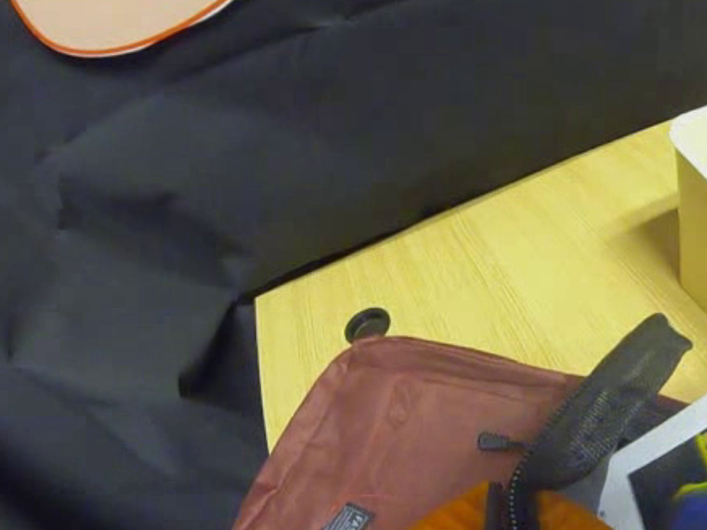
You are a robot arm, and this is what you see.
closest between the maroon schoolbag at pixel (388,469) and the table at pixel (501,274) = maroon schoolbag
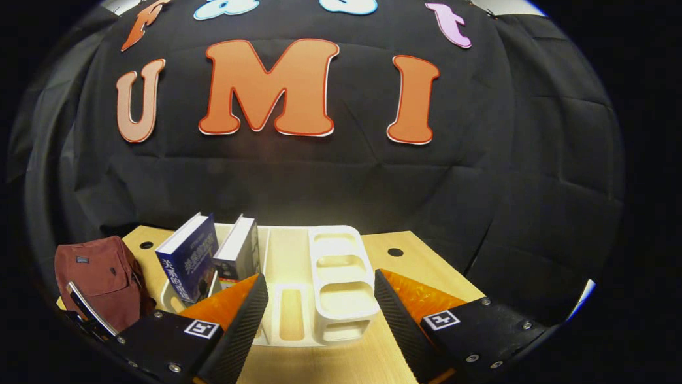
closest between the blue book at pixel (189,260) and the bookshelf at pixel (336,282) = blue book
